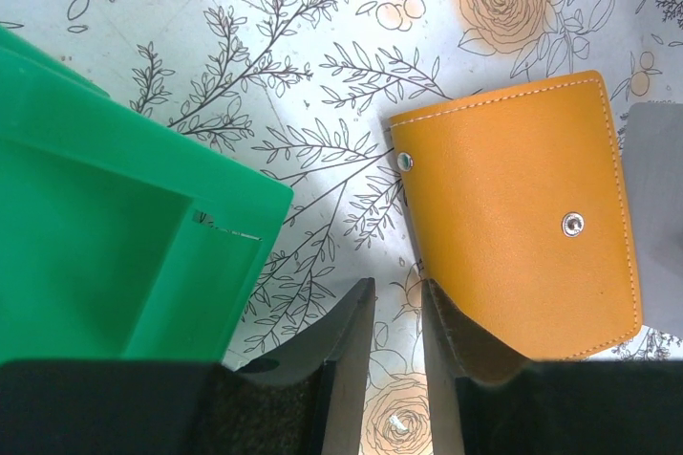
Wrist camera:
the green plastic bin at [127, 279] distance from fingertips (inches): 3.4
